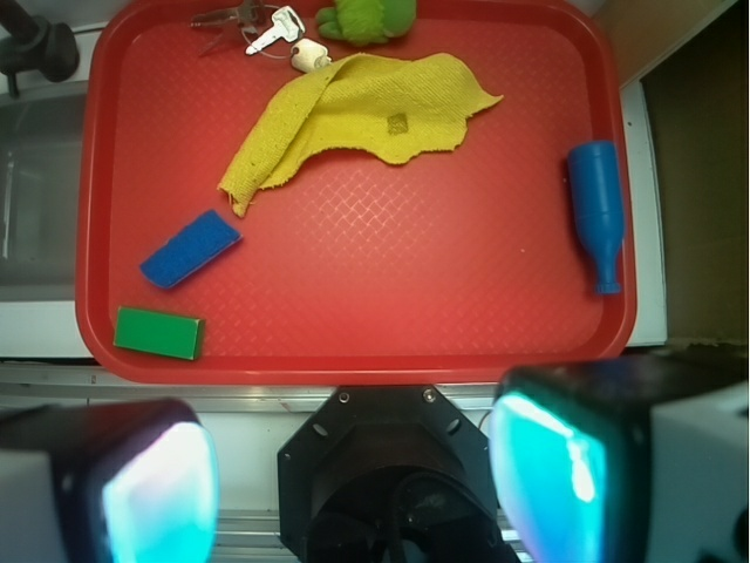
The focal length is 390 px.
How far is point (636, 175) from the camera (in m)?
0.330
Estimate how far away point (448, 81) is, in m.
0.306
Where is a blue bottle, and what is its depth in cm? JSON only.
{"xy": [598, 211], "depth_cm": 29.3}
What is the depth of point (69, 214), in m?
0.322
